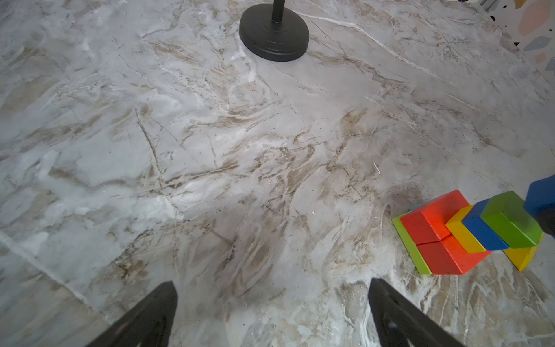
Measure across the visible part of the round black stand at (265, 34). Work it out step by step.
Actual span ≈ 11.3 cm
Edges: (241, 41), (306, 24)
Span in the image = √((306 - 241)² + (41 - 24)²) = 67 px
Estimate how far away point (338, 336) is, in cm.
18.0
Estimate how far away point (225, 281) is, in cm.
18.2
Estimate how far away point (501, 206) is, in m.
0.152
